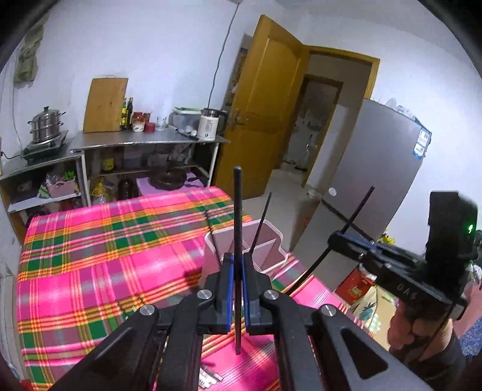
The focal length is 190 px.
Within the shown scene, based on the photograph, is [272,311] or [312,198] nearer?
[272,311]

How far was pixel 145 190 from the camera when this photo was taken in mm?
1283

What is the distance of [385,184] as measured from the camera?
819 mm

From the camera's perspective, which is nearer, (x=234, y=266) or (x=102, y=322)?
(x=234, y=266)

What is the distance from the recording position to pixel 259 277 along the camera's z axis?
0.09 metres

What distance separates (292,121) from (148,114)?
278.4 cm

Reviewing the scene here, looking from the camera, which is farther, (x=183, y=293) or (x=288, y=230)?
(x=288, y=230)

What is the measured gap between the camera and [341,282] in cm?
119.1

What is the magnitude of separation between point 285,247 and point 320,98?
302.0 centimetres

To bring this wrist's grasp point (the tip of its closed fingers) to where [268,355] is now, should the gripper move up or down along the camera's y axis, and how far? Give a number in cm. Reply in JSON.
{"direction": "down", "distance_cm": 24.4}

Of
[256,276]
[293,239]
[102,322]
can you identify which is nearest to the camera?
[256,276]

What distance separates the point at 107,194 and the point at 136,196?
0.877ft

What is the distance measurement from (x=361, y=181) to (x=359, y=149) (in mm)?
195

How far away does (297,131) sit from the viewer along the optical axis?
351.3 cm

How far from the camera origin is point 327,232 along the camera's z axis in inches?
46.82

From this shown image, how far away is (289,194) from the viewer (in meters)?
2.71

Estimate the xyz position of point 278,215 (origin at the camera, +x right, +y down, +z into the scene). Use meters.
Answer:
(0.461, 0.053, 2.137)

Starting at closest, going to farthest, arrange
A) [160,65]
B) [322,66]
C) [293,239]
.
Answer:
[160,65], [293,239], [322,66]

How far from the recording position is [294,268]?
19.08 inches

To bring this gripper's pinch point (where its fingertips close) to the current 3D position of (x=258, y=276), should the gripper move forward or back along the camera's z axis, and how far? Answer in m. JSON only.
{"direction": "back", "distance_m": 0.036}

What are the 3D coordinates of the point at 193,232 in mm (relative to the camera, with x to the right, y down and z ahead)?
(-127, 62, 511)

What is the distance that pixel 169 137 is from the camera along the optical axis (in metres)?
1.18

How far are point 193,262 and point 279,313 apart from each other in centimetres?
38.4

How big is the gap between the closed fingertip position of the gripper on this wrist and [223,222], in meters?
0.46

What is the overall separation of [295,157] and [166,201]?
3722 millimetres

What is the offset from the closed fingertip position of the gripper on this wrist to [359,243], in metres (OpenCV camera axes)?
(0.118, -0.003, 0.022)

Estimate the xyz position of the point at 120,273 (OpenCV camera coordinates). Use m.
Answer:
(-0.262, 0.139, 0.331)
